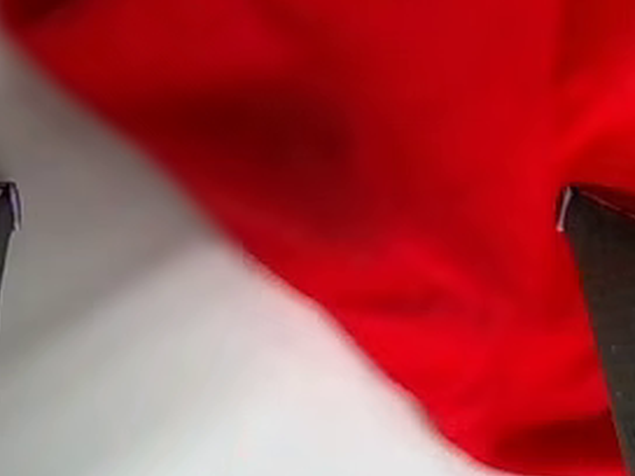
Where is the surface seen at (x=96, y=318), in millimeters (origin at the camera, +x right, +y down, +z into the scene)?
(-27, 10, 112)

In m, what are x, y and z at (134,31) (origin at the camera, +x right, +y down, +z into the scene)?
(-0.021, -0.023, 0.101)

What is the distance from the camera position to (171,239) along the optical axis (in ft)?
0.38

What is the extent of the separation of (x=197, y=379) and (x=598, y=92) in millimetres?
90

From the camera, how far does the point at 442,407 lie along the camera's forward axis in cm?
15.6

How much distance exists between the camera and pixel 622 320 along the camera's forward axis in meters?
0.09

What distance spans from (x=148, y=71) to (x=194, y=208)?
0.02 m

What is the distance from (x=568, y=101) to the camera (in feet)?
0.52

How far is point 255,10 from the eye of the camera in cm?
10.7

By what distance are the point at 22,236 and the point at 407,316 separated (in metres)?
0.06

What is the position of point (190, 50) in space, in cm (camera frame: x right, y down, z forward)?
(-1.5, -2.2, 10.5)

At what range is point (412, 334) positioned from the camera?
14.4 cm

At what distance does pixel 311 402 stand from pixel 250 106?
0.155 ft

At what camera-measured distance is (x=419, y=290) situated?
0.14 meters

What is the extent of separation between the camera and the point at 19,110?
0.323 ft

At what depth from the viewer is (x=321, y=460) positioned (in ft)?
0.46

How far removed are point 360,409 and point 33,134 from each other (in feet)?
0.23
